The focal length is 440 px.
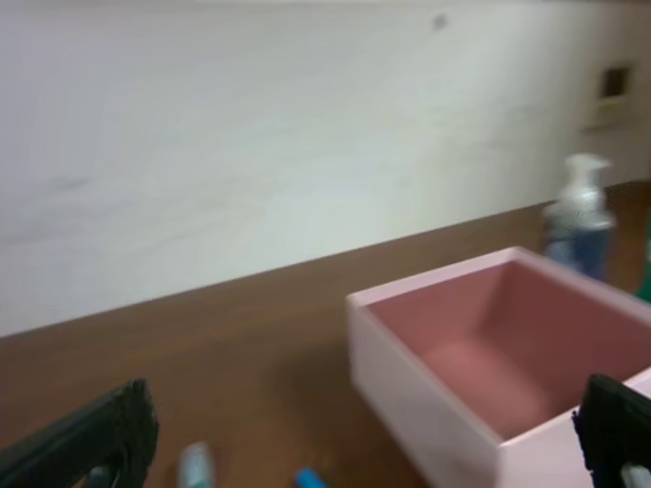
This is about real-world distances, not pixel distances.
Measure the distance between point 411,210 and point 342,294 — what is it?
0.777 feet

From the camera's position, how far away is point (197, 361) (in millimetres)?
475

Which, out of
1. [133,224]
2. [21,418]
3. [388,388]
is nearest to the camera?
[388,388]

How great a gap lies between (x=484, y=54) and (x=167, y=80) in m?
0.489

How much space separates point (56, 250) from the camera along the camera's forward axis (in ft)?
1.852

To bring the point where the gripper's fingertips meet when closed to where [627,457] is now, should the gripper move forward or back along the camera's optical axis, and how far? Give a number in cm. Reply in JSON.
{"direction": "back", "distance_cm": 2.1}

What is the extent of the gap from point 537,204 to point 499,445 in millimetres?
751

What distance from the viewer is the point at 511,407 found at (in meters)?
0.361

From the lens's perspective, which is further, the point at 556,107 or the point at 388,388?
the point at 556,107

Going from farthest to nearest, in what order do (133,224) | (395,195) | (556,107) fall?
(556,107), (395,195), (133,224)

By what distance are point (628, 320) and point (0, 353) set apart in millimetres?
648

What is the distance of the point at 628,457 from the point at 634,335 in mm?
325

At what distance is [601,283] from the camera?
537mm

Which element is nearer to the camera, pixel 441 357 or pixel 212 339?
pixel 441 357

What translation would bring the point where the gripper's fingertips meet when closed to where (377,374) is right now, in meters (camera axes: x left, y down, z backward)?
(-0.034, 0.071, -0.257)

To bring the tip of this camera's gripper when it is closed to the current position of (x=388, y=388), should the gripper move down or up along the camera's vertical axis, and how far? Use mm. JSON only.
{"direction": "down", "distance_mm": 79}

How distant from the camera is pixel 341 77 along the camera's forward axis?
2.049 feet

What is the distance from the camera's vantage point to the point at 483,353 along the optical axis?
1.426ft

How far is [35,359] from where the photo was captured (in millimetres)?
514

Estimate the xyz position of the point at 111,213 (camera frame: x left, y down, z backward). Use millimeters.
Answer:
(263, -38, -574)

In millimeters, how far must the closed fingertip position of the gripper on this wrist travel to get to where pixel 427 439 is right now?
229

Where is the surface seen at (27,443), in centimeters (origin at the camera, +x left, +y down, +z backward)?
(4.4, 3.0, -7.0)

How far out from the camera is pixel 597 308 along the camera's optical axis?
0.358m

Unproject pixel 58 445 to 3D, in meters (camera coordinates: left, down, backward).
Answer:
(0.041, 0.031, -0.071)

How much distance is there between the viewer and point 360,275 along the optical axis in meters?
0.634

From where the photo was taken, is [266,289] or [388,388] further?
[266,289]

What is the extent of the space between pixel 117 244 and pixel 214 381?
254mm
